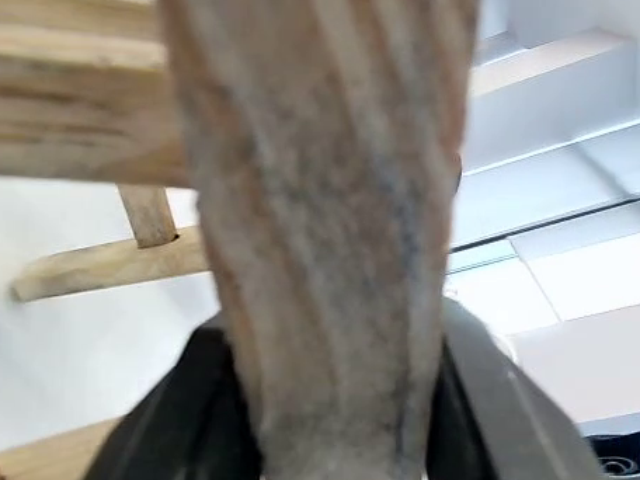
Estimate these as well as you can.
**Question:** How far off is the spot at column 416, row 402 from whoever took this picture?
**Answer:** 61 mm

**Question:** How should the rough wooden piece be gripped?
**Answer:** Firmly, watching for splinters

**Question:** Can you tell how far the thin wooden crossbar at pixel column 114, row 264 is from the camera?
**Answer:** 169 mm

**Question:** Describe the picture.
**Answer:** A blurry, weathered piece of wood fills the center in front of dark gripper parts, with lighter wooden bars on the left and a pale indoor background.

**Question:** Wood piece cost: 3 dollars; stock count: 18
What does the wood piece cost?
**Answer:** 3 dollars

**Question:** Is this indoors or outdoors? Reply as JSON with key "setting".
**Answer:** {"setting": "indoors"}

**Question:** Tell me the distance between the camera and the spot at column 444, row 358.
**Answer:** 62 mm

